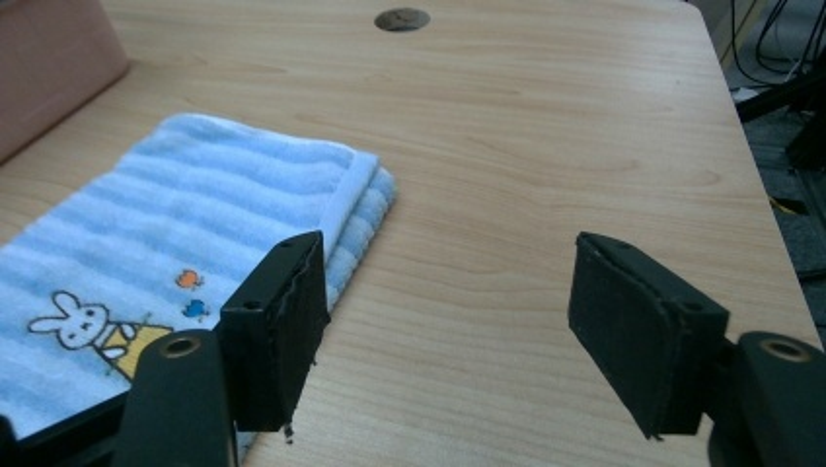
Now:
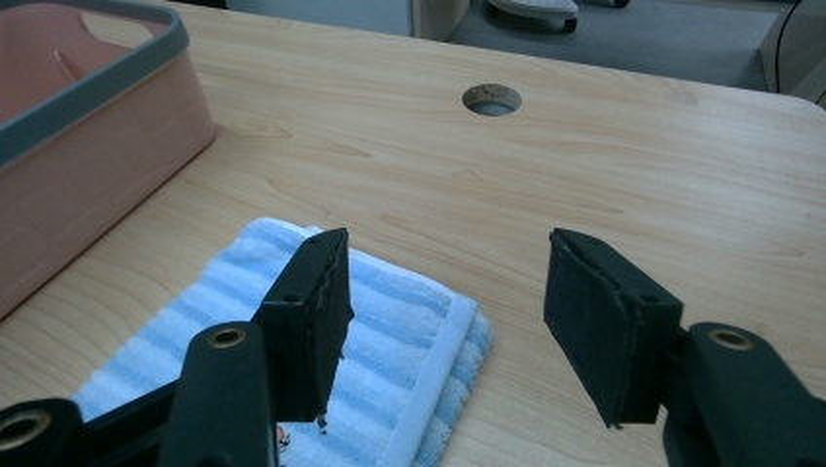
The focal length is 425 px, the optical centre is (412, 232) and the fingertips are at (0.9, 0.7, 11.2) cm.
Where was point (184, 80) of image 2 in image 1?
[85, 1]
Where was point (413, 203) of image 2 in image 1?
[326, 103]
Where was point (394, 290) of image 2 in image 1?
[302, 158]
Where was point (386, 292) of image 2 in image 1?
[295, 161]
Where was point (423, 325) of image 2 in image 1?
[327, 175]
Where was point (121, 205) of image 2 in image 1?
[29, 125]
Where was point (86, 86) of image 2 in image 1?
out of view
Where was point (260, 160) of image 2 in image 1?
[176, 84]
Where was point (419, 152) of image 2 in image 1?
[333, 65]
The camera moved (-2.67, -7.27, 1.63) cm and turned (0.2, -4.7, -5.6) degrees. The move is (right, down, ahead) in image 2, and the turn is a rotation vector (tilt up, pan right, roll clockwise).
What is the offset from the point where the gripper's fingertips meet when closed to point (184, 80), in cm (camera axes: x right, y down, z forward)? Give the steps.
Match in image 1: (85, 1)
Lens distortion: small
Without the rotation = (85, 1) rotated by (-0.2, 4.7, 5.6) degrees = (160, -12)
Shift in y = -12 - 80 = -92 px
Pixels from centre = -12 - 232 = -244 px
Depth = (focal length × move down - pixels from centre × move ahead) / shift = (425 × (-7.27) - (-244) × 1.63) / (-92) = (-3089.75 - (-397.72)) / (-92) = -2692.03 / (-92) = 29.3 cm
Right of the camera ≈ -15.9 cm
Down from the camera ≈ -10.6 cm
From the fingertips = (right, down, depth) - fingertips = (-15.9, -10.6, 29.3) - (0.9, 0.7, 11.2) = (-16.8, -11.3, 18.1) cm
Between the fingers? no
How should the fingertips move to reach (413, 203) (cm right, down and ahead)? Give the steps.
Match in image 1: (326, 103)
Lens distortion: small
Without the rotation = (326, 103) rotated by (-0.2, 4.7, 5.6) degrees = (374, 100)
Shift in y = 100 - 203 = -103 px
Pixels from centre = 100 - 232 = -132 px
Depth = (focal length × move down - pixels from centre × move ahead) / shift = (425 × (-7.27) - (-132) × 1.63) / (-103) = (-3089.75 - (-215.16)) / (-103) = -2874.59 / (-103) = 27.9 cm
Right of the camera = (x - centre x) × depth / focal length = (413 - 412) × 27.9 / 425 = 0.1 cm
Down from the camera = (y - centre y) × depth / focal length = (203 - 232) × 27.9 / 425 = -1.9 cm
From the fingertips = (right, down, depth) - fingertips = (0.1, -1.9, 27.9) - (0.9, 0.7, 11.2) = (-0.8, -2.6, 16.7) cm
Between the fingers? no
